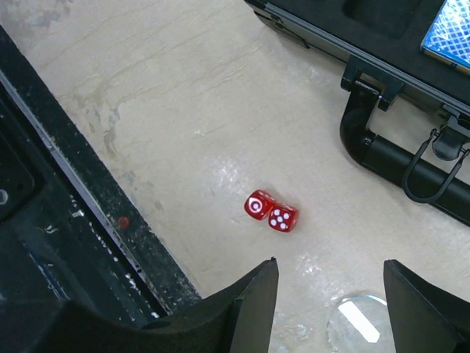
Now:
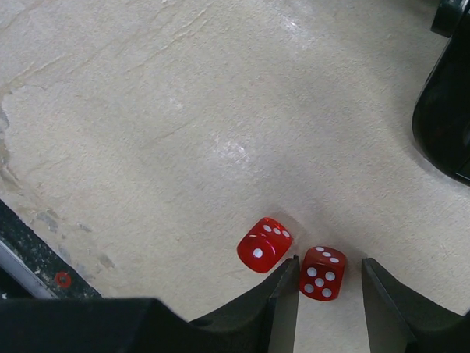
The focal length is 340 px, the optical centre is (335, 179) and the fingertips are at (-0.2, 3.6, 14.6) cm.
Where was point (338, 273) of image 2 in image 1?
[291, 214]
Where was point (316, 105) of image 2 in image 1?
[294, 122]
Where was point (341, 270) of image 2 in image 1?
[294, 214]
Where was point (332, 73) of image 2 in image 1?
[304, 106]
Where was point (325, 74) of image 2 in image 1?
[301, 107]
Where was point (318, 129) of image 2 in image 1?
[294, 136]
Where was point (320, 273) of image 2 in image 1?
[281, 214]
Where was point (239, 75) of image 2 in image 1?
[255, 103]
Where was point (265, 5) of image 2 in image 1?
[273, 68]
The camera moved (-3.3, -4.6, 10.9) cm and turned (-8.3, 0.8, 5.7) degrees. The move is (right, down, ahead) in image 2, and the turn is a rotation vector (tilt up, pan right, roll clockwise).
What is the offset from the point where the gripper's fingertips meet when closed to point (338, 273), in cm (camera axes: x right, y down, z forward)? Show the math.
In image 1: (291, 214)
Lens distortion: small
With the camera's turn undone = (291, 214) rotated by (8.3, -0.8, -5.7) degrees = (288, 169)
Parallax in y = 169 − 273 = -104 px
Pixels from centre = 169 − 179 = -10 px
Depth = (focal length × move down − pixels from centre × move ahead) ÷ parallax = (340 × (-4.6) − (-10) × 10.9) ÷ (-104) = (-1564 − (-109)) ÷ (-104) = -1455 ÷ (-104) = 14.0 cm
Right of the camera = (x − centre x) × depth ÷ focal length = (338 − 335) × 14.0 ÷ 340 = 0.1 cm
Down from the camera = (y − centre y) × depth ÷ focal length = (273 − 179) × 14.0 ÷ 340 = 3.9 cm
Offset = (right, down, depth) − fingertips = (0.1, 3.9, 14.0) − (-0.2, 3.6, 14.6) = (0.3, 0.3, -0.6) cm
Would the fingertips close on that exact spot? yes
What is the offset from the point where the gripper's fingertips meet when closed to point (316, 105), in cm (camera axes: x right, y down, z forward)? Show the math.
In image 1: (294, 122)
Lens distortion: small
With the camera's turn undone = (294, 122) rotated by (8.3, -0.8, -5.7) degrees = (279, 74)
Parallax in x = 279 − 316 = -37 px
Pixels from centre = 279 − 335 = -56 px
Depth = (focal length × move right − pixels from centre × move ahead) ÷ parallax = (340 × (-3.3) − (-56) × 10.9) ÷ (-37) = (-1122 − (-610.4)) ÷ (-37) = -511.6 ÷ (-37) = 13.8 cm
Right of the camera = (x − centre x) × depth ÷ focal length = (316 − 335) × 13.8 ÷ 340 = -0.8 cm
Down from the camera = (y − centre y) × depth ÷ focal length = (105 − 179) × 13.8 ÷ 340 = -3.0 cm
Offset = (right, down, depth) − fingertips = (-0.8, -3.0, 13.8) − (-0.2, 3.6, 14.6) = (-0.6, -6.6, -0.8) cm
Would the fingertips close on that exact spot? no
